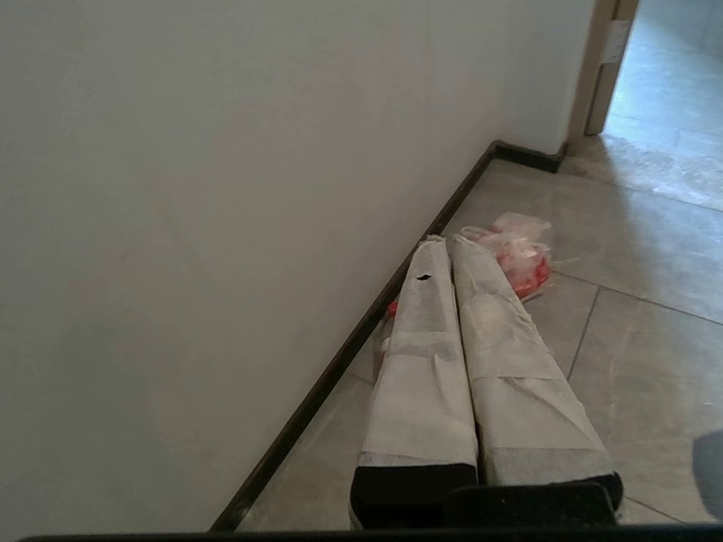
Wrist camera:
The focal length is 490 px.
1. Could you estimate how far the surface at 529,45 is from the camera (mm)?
Somewhere near 1099mm.
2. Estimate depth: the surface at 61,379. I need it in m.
It's about 0.42m away.
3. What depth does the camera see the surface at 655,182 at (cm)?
119cm.
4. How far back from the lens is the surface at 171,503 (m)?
Its depth is about 0.60m.
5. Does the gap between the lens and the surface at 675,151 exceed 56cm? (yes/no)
Yes.
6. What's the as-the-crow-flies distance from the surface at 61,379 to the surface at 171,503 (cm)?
About 26cm apart.
